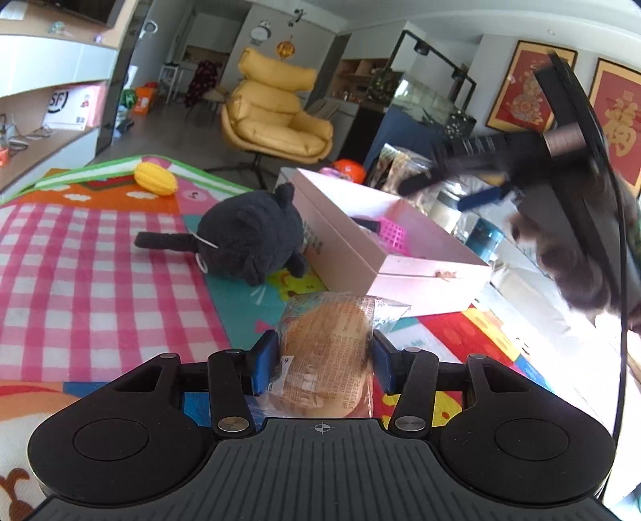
the point at column 410, row 124 depth from viewpoint (centimetres) ... 216
camera-to-point at column 440, row 109 distance (centimetres) ... 226
the point at column 425, row 346 / the point at column 136, row 150 distance (centimetres) ... 245
the point at column 425, row 346 depth from viewpoint (centimetres) ... 26
